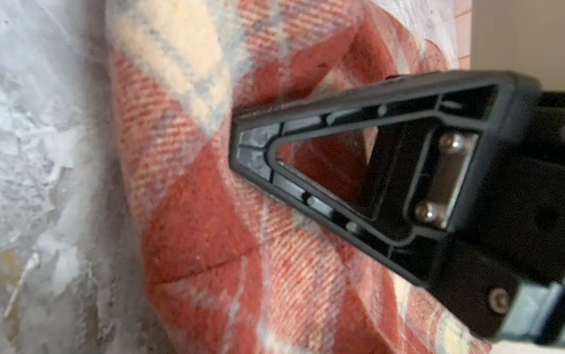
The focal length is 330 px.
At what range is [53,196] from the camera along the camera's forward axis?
7.8 centimetres

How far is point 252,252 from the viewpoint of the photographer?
0.101 metres

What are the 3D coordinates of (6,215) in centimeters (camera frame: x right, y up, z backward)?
(-6.5, -0.8, -6.9)

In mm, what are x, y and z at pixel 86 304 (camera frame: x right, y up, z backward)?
(-53, -32, -81)

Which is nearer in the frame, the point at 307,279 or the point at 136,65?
the point at 136,65

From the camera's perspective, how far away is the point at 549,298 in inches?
3.93

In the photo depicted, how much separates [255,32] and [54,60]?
0.056m

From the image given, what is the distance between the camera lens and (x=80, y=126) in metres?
0.086

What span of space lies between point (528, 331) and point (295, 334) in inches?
2.54

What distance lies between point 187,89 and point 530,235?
101mm

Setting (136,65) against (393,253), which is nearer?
(136,65)

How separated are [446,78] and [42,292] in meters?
0.124

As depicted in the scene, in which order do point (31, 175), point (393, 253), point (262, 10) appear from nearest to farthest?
point (31, 175)
point (262, 10)
point (393, 253)

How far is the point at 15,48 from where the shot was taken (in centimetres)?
7.6

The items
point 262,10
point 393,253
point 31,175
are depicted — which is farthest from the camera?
point 393,253

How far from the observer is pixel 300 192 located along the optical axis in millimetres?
113

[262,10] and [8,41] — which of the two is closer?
[8,41]

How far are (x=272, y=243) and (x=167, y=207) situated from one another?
0.043m

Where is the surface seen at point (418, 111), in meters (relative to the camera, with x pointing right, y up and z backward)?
(0.040, 0.018, -0.111)

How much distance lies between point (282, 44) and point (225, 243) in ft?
0.192

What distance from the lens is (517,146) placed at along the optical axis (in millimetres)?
113

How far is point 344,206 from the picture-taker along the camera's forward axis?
11.6cm

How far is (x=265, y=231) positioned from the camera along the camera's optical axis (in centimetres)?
11.4
